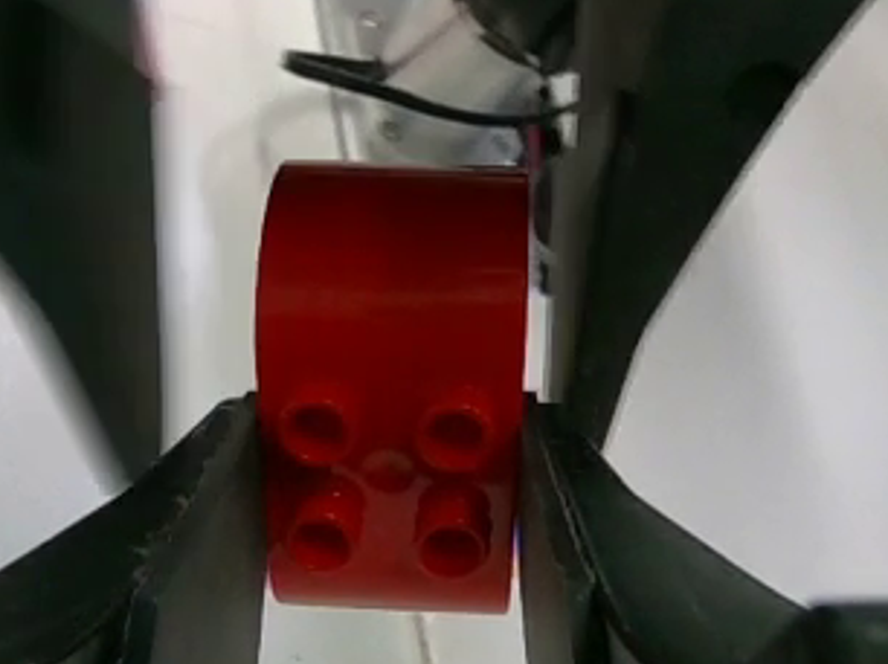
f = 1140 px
1. Check whether the red brick measures more than 5 centimetres from side to side.
[A] No
[B] Yes
[A]
2. depth of the red brick
[A] 8 centimetres
[B] 5 centimetres
[C] 13 centimetres
[C]
